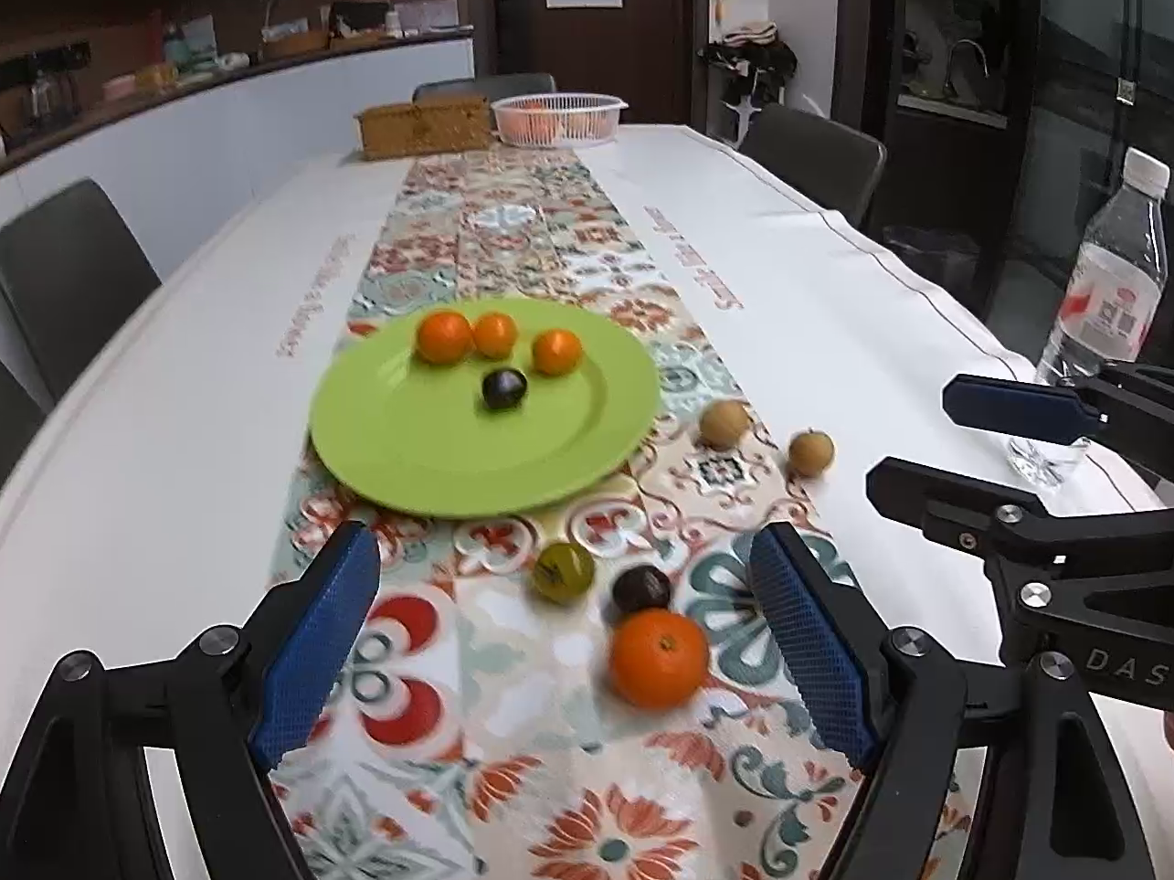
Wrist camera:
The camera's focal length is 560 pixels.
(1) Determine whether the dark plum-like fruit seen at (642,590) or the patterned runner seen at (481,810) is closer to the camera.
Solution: The patterned runner is in front.
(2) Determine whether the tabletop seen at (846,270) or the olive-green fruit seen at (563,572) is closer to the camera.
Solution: The olive-green fruit is in front.
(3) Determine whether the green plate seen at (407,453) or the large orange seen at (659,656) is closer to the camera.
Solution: The large orange is in front.
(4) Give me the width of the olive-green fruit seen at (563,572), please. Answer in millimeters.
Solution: Something like 26 millimeters.
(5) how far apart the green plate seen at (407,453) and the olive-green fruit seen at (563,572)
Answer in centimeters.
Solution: About 13.1 centimeters.
